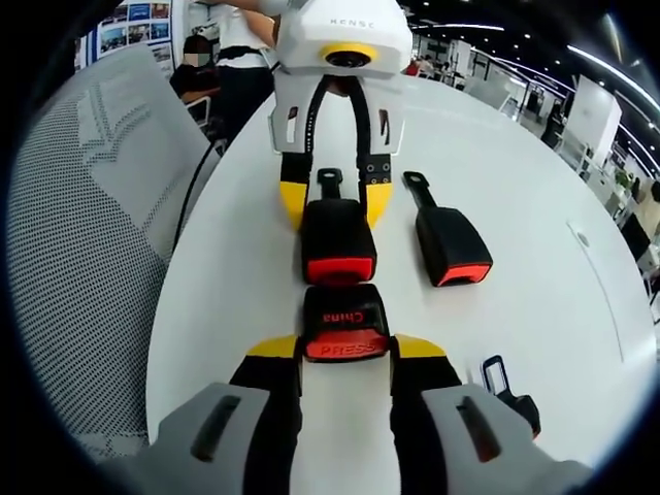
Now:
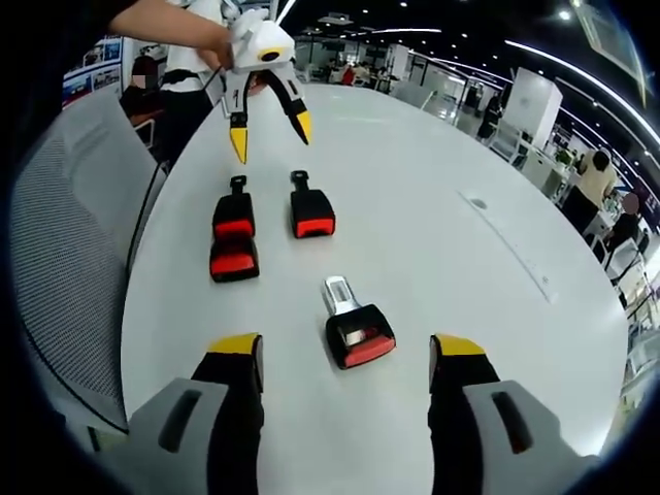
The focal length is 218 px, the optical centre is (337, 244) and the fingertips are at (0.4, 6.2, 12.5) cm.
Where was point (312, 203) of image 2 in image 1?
[459, 236]
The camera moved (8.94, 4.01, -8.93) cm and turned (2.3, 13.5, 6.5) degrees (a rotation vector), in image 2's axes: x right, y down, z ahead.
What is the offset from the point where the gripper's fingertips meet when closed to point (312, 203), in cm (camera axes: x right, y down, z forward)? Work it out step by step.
Match in image 1: (459, 236)
Lens distortion: too large to triangulate
Depth ≈ 26.4 cm
Right of the camera = (x - centre x) * depth / focal length = (312 - 337) * 26.4 / 218 = -3.0 cm
Down from the camera = (y - centre y) * depth / focal length = (203 - 244) * 26.4 / 218 = -5.0 cm
Offset = (right, down, depth) - fingertips = (-3.0, -5.0, 26.4) - (0.4, 6.2, 12.5) = (-3.4, -11.2, 13.9) cm
Is that point where the fingertips would close? no
